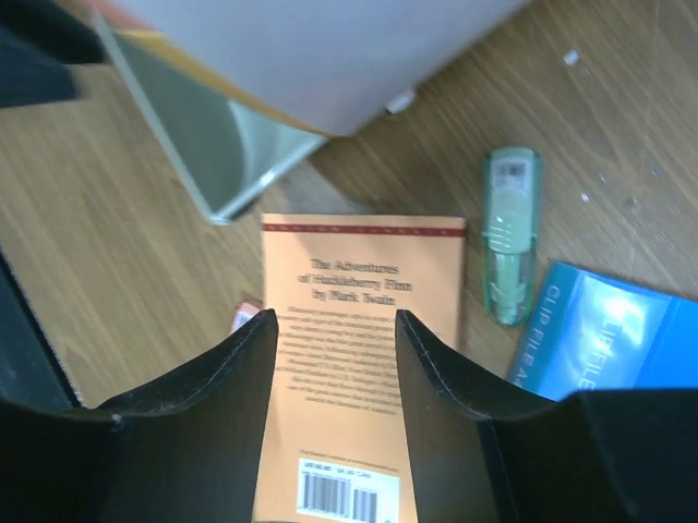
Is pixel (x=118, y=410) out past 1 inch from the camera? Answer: Yes
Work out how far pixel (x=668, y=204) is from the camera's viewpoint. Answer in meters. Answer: The camera sees pixel (x=668, y=204) at a depth of 0.189 meters.
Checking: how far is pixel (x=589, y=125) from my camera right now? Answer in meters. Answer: Pixel (x=589, y=125) lies at roughly 0.198 meters from the camera.
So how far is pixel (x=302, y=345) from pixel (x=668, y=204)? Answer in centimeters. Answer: A straight line from pixel (x=302, y=345) to pixel (x=668, y=204) would be 18.9 centimeters long.
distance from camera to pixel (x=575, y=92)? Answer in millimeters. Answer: The distance from the camera to pixel (x=575, y=92) is 198 millimeters.
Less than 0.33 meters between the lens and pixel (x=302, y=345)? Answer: Yes
